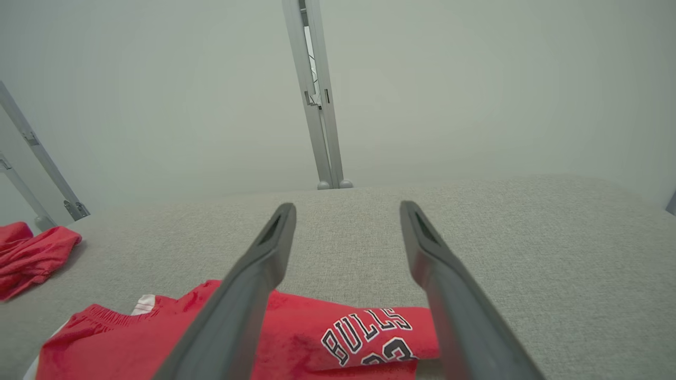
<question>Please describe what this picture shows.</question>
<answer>Two dark gripper fingers extend over a grey surface on which a red jersey with lettering lies, with another piece of red fabric at the left and metal posts against a pale background.</answer>
<question>Order the spot at [622, 239] and the garment at [296, 337] by distance to the camera: which is closest?</question>
<answer>The garment at [296, 337].</answer>
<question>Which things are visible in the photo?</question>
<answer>A red jersey, another piece of red fabric, two gripper fingers, a grey surface and metal posts are visible.</answer>
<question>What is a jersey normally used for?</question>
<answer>Wearing, often for sports.</answer>
